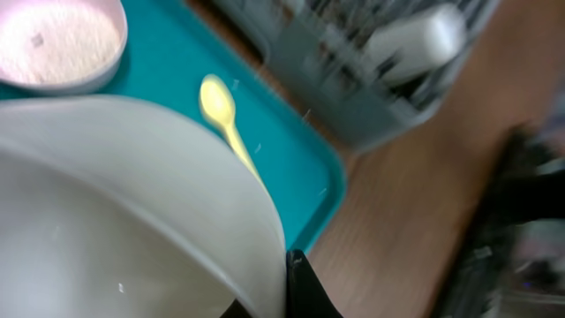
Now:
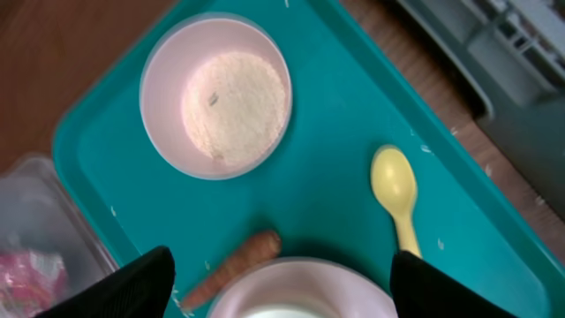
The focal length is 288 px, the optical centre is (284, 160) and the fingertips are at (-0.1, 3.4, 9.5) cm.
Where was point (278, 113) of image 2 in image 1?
[114, 48]
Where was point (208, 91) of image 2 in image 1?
[31, 32]
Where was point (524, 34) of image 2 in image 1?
out of view
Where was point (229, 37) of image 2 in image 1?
out of view
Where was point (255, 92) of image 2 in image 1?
[88, 35]
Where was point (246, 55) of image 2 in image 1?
[76, 4]
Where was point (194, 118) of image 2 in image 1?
[13, 56]
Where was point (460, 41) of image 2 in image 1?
[238, 9]
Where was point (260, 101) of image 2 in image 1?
[94, 42]
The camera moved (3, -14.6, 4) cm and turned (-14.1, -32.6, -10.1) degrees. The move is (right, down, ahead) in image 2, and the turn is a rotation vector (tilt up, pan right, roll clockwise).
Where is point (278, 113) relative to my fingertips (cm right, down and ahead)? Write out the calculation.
Match in image 1: (114, 48)
Lens distortion: small
With the camera's turn undone = (114, 48) rotated by (14.1, 32.6, 10.1) degrees = (313, -37)
Shift in y = -37 - 113 = -150 px
Pixels from centre = -37 - 160 = -197 px
Depth = (focal length · move down - pixels from centre · move ahead) / shift = (288 · (-14.6) - (-197) · 4) / (-150) = (-4204.8 - (-788)) / (-150) = -3416.8 / (-150) = 22.8 cm
Right of the camera = (x - centre x) · depth / focal length = (278 - 284) · 22.8 / 288 = -0.5 cm
Down from the camera = (y - centre y) · depth / focal length = (113 - 160) · 22.8 / 288 = -3.7 cm
Offset = (right, down, depth) - fingertips = (-0.5, -3.7, 22.8) - (-0.1, 3.4, 9.5) = (-0.4, -7.1, 13.3) cm
Would closing now pinch that exact spot? no
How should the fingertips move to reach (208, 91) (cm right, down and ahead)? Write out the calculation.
Match in image 1: (31, 32)
Lens distortion: small
With the camera's turn undone = (31, 32) rotated by (14.1, 32.6, 10.1) degrees = (250, -45)
Shift in y = -45 - 91 = -136 px
Pixels from centre = -45 - 160 = -205 px
Depth = (focal length · move down - pixels from centre · move ahead) / shift = (288 · (-14.6) - (-205) · 4) / (-136) = (-4204.8 - (-820)) / (-136) = -3384.8 / (-136) = 24.9 cm
Right of the camera = (x - centre x) · depth / focal length = (208 - 284) · 24.9 / 288 = -6.6 cm
Down from the camera = (y - centre y) · depth / focal length = (91 - 160) · 24.9 / 288 = -6.0 cm
Offset = (right, down, depth) - fingertips = (-6.6, -6.0, 24.9) - (-0.1, 3.4, 9.5) = (-6.5, -9.4, 15.4) cm
Would closing now pinch that exact spot? no
